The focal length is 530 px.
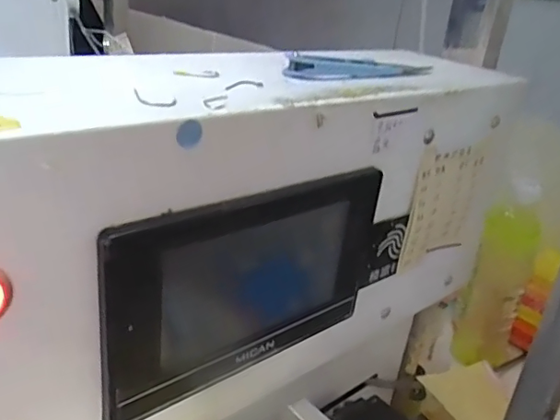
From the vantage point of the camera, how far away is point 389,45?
2.441 feet

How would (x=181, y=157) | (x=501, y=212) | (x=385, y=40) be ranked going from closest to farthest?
(x=181, y=157), (x=501, y=212), (x=385, y=40)

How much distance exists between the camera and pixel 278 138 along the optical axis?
0.663 ft

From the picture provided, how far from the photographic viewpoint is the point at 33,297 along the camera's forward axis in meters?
0.158

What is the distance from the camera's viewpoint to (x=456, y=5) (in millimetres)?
350

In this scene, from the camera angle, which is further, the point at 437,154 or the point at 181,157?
the point at 437,154

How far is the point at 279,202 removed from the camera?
21.5 cm

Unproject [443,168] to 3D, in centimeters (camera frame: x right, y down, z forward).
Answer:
(9.0, -2.3, 29.1)

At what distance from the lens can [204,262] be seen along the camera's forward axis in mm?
199

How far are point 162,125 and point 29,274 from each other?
0.193 feet

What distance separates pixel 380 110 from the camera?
235 millimetres

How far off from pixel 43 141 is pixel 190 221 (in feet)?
0.190

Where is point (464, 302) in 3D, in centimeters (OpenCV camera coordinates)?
(19.2, 9.6, 55.2)

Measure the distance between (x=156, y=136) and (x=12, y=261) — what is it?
0.179ft

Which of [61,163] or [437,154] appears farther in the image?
[437,154]

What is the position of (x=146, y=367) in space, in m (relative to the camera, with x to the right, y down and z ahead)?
(-0.049, 0.058, 0.195)

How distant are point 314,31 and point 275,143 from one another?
0.716 m

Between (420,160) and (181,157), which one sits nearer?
(181,157)

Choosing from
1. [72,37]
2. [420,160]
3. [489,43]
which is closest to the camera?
[420,160]

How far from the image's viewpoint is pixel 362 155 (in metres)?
0.239

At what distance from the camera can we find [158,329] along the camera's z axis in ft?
0.629

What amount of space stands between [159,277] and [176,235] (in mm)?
16

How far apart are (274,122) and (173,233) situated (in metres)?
0.056
